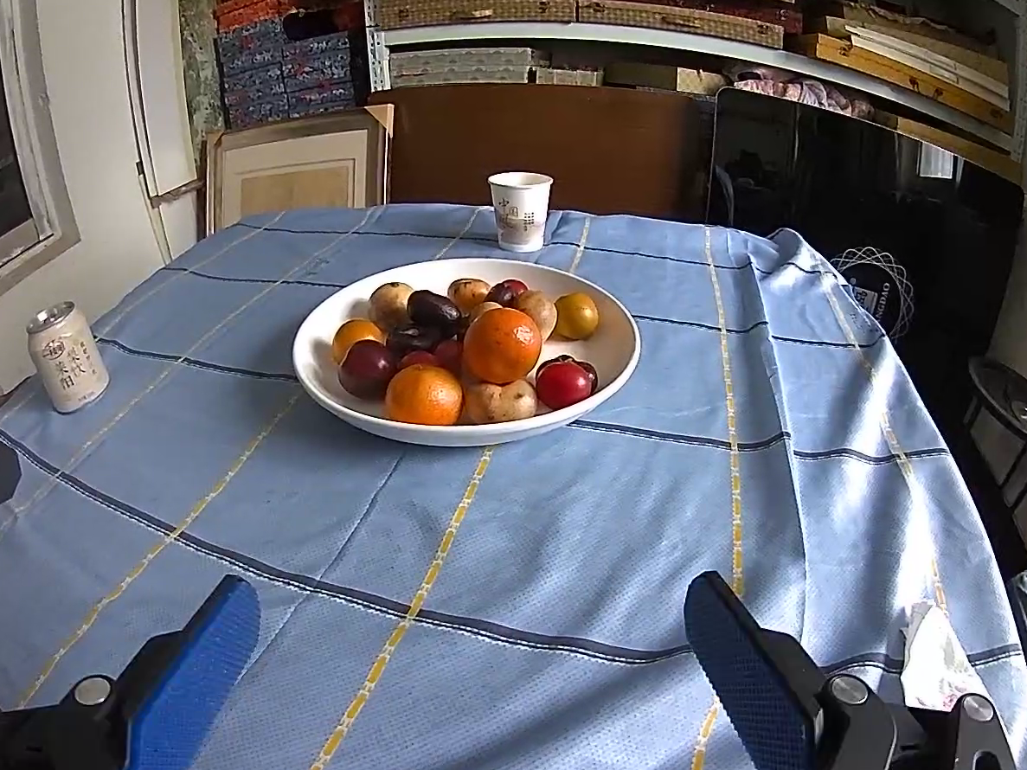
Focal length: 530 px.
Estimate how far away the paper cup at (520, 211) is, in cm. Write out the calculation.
Physical size: about 6.3 cm
Opposite edges: (493, 211), (548, 211)
Size in pixels = 548 - 493 = 55 px
Depth = focal length * physical size / size in pixels = 530 * 6.3 / 55 = 60.7 cm
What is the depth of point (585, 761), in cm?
18.2
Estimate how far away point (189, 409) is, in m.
0.390
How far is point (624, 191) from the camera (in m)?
1.263
